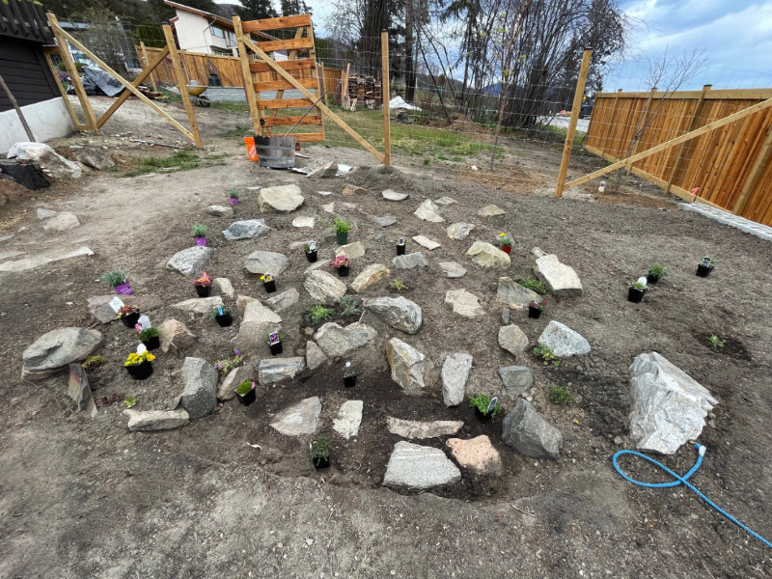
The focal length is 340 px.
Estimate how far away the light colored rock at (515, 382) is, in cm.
262.1
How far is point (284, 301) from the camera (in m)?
3.289
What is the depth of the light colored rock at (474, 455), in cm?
217.6
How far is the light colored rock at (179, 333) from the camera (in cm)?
283.0
